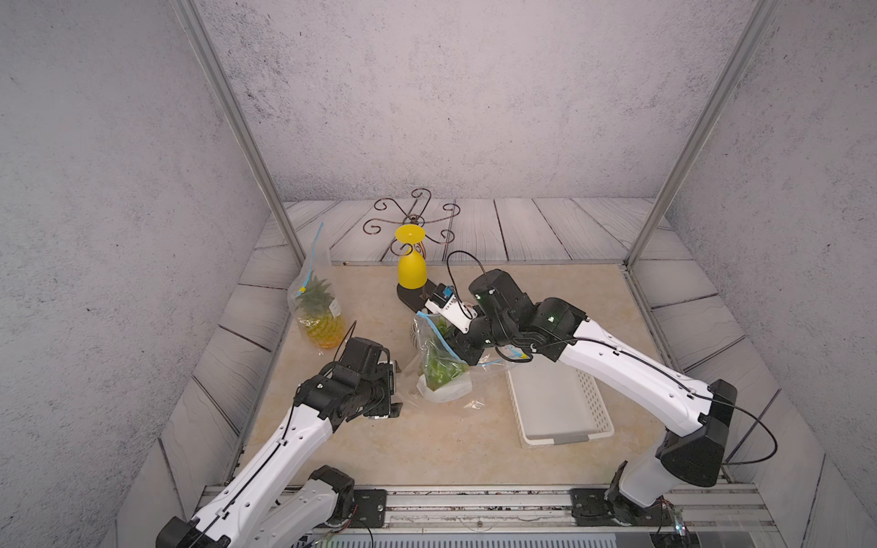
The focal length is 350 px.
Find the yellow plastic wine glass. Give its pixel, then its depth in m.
(412, 266), 0.919 m
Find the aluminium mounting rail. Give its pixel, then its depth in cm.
(378, 511), 74.0 cm
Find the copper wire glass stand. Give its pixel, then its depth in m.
(415, 293), 1.118 m
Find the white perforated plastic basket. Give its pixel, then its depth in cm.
(552, 403), 87.8 cm
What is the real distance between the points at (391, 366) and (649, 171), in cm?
90.7
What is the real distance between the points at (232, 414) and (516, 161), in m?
1.011
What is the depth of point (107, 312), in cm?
54.4
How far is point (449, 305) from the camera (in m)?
0.601
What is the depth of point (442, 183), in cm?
104.2
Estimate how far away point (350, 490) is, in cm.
66.8
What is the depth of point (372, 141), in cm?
94.1
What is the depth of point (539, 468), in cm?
80.8
